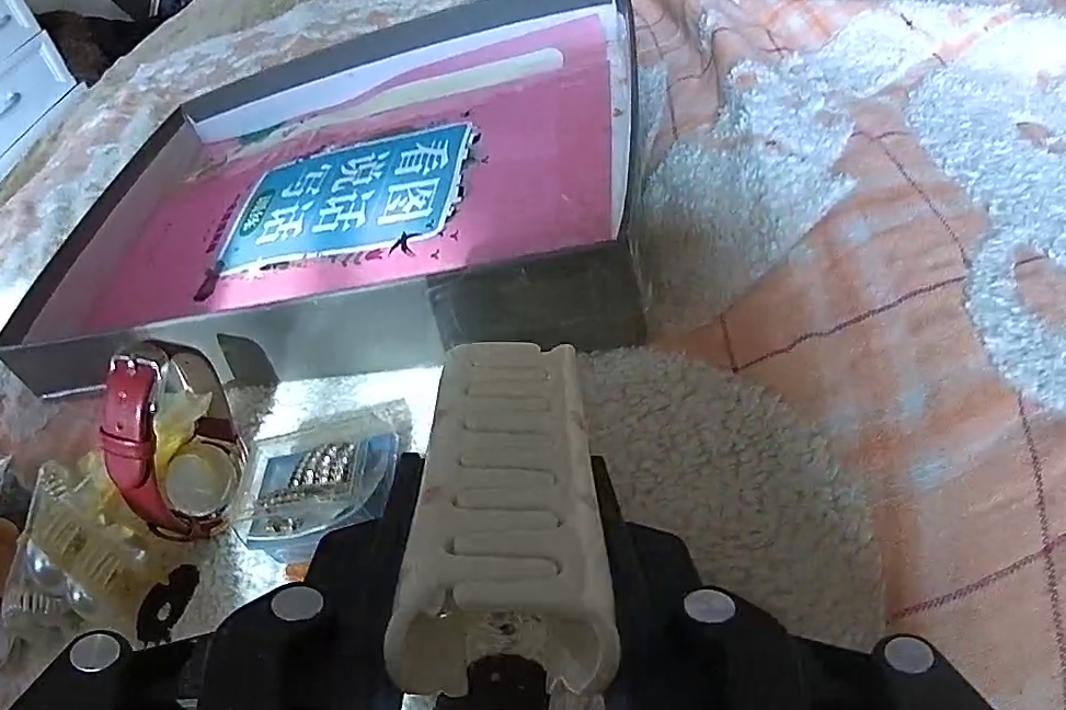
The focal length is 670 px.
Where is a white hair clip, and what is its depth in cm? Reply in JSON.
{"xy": [502, 516], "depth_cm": 8.5}
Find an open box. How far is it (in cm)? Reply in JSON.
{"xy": [333, 347], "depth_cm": 21.5}
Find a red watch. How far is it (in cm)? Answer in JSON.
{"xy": [158, 456], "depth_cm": 16.8}
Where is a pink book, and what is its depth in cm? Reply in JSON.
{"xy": [387, 204], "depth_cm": 29.2}
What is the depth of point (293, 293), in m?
0.270
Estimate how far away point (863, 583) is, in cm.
11.6
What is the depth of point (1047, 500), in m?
0.106
